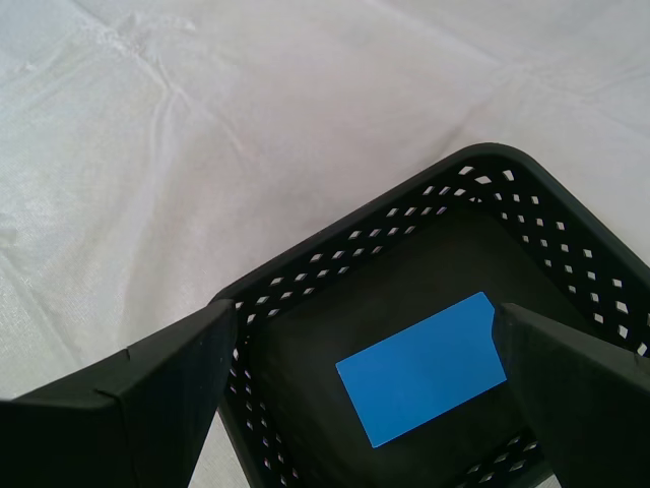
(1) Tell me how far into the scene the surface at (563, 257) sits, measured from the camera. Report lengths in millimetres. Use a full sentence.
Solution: From the viewpoint of this photo, the surface at (563, 257) is 207 mm away.
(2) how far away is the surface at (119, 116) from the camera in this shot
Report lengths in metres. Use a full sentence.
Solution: The depth of the surface at (119, 116) is 0.324 m.
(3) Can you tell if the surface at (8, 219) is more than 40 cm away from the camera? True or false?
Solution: false
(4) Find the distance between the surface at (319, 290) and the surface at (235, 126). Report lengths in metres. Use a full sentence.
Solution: The vector from the surface at (319, 290) to the surface at (235, 126) has a length of 0.153 m.
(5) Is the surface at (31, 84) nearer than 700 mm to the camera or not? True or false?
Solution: true
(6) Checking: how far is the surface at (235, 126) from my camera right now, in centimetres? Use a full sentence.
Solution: The estimated depth of the surface at (235, 126) from the camera is 30.5 cm.
